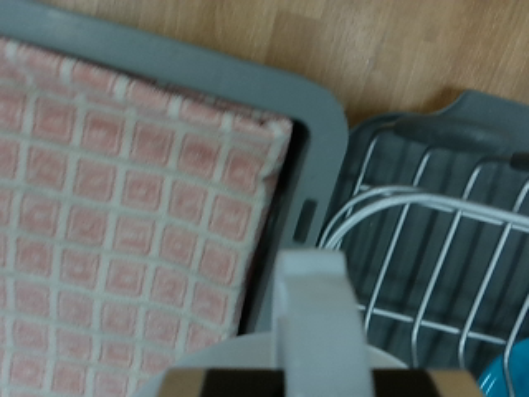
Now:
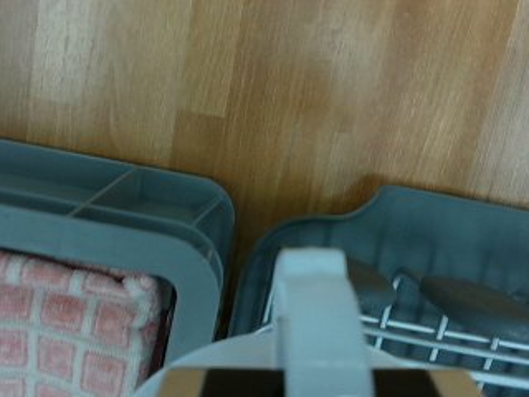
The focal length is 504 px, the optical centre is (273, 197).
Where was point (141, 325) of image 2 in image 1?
[266, 174]
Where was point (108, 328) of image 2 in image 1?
[238, 175]
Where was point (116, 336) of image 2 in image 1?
[245, 182]
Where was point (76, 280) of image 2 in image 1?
[228, 117]
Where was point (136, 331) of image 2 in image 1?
[261, 180]
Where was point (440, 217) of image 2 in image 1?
[514, 124]
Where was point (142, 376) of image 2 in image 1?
[264, 220]
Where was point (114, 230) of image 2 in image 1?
[266, 73]
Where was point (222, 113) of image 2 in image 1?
[318, 16]
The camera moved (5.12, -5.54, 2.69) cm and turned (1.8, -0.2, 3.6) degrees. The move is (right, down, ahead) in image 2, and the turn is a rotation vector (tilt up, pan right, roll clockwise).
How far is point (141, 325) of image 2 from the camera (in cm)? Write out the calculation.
Match in image 1: (266, 174)
Lens distortion: small
With the camera's turn undone = (266, 174) rotated by (-1.8, 0.2, -3.6) degrees = (267, 190)
Shift in y = 190 - 325 = -135 px
Pixels from centre = 190 - 197 = -7 px
Depth = (focal length * move down - pixels from centre * move ahead) / shift = (504 * (-5.54) - (-7) * 2.69) / (-135) = (-2792.16 - (-18.83)) / (-135) = -2773.33 / (-135) = 20.5 cm
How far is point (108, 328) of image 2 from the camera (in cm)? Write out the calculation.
Match in image 1: (238, 175)
Lens distortion: small
With the camera's turn undone = (238, 175) rotated by (-1.8, 0.2, -3.6) degrees = (239, 193)
Shift in y = 193 - 328 = -135 px
Pixels from centre = 193 - 197 = -4 px
Depth = (focal length * move down - pixels from centre * move ahead) / shift = (504 * (-5.54) - (-4) * 2.69) / (-135) = (-2792.16 - (-10.76)) / (-135) = -2781.4 / (-135) = 20.6 cm
